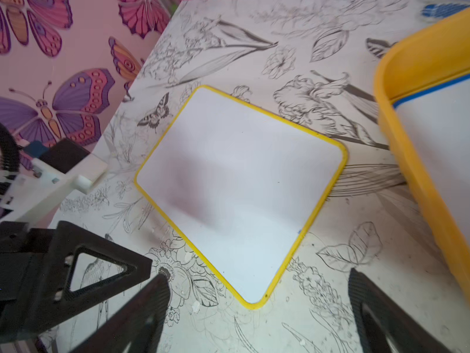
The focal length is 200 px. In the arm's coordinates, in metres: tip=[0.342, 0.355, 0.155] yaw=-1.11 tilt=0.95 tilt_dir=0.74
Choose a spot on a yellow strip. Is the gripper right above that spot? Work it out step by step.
Yellow strip: at (252, 305)
Spot straight below the gripper: (305, 278)
Error right in the picture ≈ -0.063 m
Error up in the picture ≈ -0.027 m
Picture right, in the arm's axes = (cos(yaw), sin(yaw)) = (cos(-1.11), sin(-1.11)) = (0.445, -0.896)
Picture up, in the arm's axes = (-sin(yaw), cos(yaw)) = (0.896, 0.445)
Move = error right × picture right + error up × picture up = -0.063 × (0.445, -0.896) + (-0.027) × (0.896, 0.445) = (-0.052, 0.044) m
Goal = tip + move = (0.342, 0.355) + (-0.052, 0.044) = (0.290, 0.399) m
Distance to move = √((-0.052)² + 0.044²) = 0.068 m
Lined up (within 0.02 m)? 0.068 ≥ 0.02, so no
